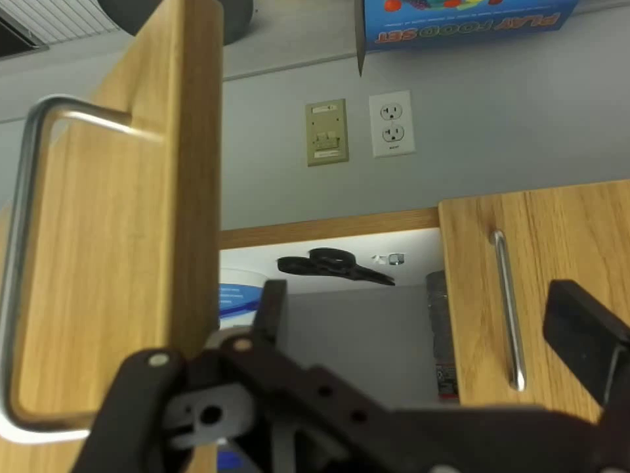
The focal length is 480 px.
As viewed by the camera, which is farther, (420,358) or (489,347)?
(420,358)

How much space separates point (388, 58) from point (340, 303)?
1.423 feet

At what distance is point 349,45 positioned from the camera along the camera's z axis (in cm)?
84.6

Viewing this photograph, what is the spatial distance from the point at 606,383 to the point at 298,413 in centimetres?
8.9

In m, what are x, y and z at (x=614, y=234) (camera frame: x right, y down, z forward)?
(0.210, -0.001, 0.336)

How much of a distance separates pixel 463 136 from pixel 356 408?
730 millimetres

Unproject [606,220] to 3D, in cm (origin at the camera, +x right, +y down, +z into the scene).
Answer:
(20.7, -1.1, 34.0)

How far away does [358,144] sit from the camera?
31.32 inches

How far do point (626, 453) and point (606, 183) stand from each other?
1.065 ft

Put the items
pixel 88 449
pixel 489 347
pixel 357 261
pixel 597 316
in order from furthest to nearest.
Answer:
pixel 357 261
pixel 489 347
pixel 597 316
pixel 88 449

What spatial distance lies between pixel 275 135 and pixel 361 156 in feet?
0.527

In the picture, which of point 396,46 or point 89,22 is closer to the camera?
point 396,46

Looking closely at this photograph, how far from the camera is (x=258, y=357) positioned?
111mm

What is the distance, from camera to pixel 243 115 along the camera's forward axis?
869mm

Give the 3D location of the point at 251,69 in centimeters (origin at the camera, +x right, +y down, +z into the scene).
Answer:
(-11.8, -30.8, 88.9)

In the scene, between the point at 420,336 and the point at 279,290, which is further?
the point at 420,336

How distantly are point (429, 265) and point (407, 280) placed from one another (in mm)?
92

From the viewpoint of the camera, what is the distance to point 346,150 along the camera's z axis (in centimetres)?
79.8

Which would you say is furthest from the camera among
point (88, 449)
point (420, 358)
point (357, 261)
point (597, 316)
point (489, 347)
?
point (420, 358)

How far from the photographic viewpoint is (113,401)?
0.096m

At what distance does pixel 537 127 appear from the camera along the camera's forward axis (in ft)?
2.403

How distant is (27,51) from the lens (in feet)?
3.172

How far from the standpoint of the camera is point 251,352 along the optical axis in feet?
0.371
